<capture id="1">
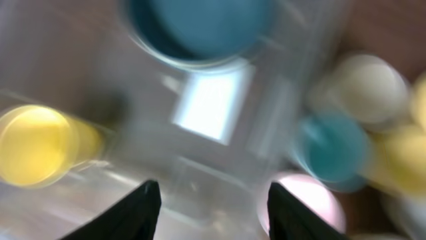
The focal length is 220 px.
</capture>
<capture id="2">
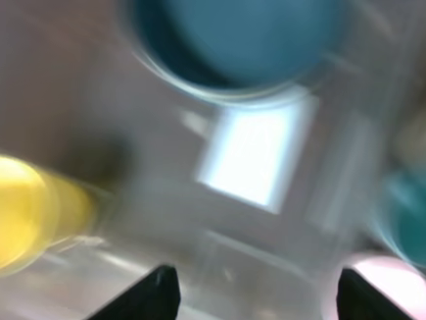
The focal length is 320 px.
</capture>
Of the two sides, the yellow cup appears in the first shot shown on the left.
